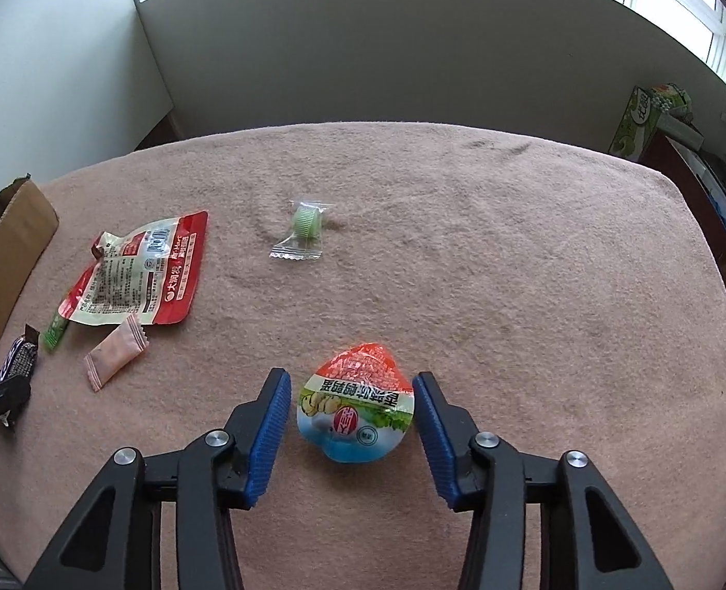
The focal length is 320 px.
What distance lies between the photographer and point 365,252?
0.523 ft

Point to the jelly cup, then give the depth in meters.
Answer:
(354, 402), 0.104 meters

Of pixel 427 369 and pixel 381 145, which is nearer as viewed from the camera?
pixel 427 369

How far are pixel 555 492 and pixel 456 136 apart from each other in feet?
0.746

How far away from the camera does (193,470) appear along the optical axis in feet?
0.198

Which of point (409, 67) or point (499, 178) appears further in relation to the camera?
point (409, 67)

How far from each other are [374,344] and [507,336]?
0.201ft

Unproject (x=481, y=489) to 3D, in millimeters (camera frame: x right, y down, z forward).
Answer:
(30, 47, 64)

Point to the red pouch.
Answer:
(145, 276)

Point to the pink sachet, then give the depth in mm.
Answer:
(114, 356), 128 mm

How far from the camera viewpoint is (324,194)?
0.182 metres

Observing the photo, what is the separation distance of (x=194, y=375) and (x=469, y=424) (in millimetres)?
118

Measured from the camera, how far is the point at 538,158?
0.199 metres

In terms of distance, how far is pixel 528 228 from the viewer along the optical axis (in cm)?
16.5

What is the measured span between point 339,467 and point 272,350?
0.058 m

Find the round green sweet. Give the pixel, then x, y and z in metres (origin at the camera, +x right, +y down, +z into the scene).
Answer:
(305, 224), at (-0.029, -0.036, 0.158)

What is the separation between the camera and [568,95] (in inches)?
19.53

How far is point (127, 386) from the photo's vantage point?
125mm

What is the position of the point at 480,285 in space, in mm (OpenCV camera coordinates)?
(57, -5, 147)

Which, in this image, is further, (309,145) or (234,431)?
(309,145)

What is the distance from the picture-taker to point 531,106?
0.549 meters
